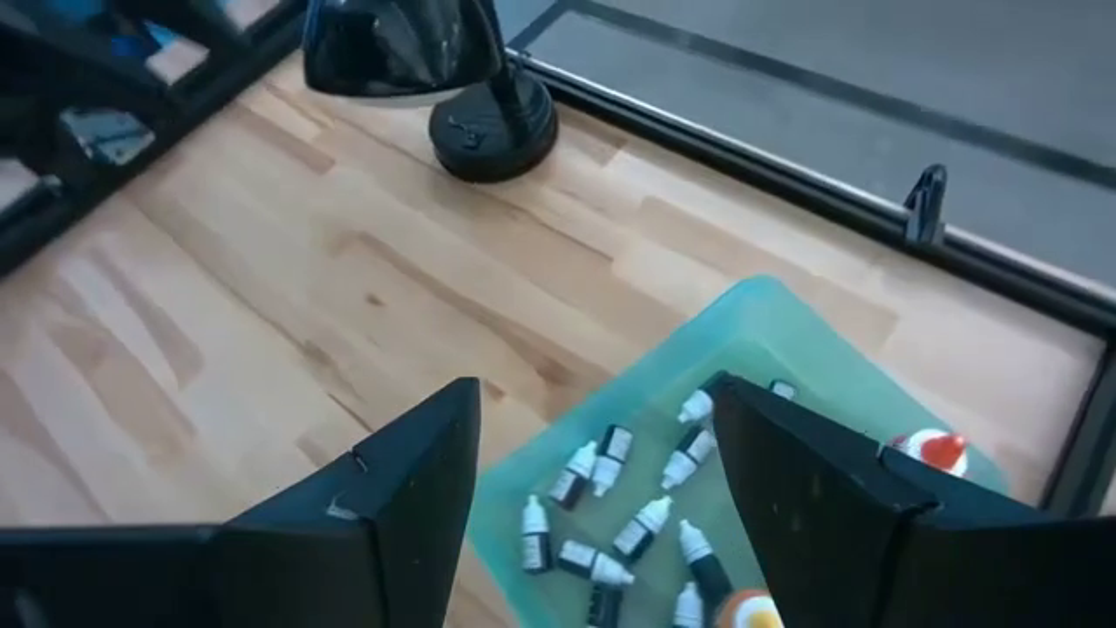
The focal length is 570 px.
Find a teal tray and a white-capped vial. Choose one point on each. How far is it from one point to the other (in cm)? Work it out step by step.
Teal tray: at (757, 337), depth ~ 42.8 cm
White-capped vial: at (633, 539), depth ~ 36.9 cm
Gap across the image ~ 16.4 cm
Depth gap = 42.8 - 36.9 = 5.9 cm
Total distance = sqrt(gap across the image**2 + depth gap**2) = sqrt(16.4**2 + 5.9**2) = 17.4 cm
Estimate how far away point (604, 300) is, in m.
0.47
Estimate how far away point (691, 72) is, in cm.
188.3
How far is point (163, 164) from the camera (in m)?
0.64
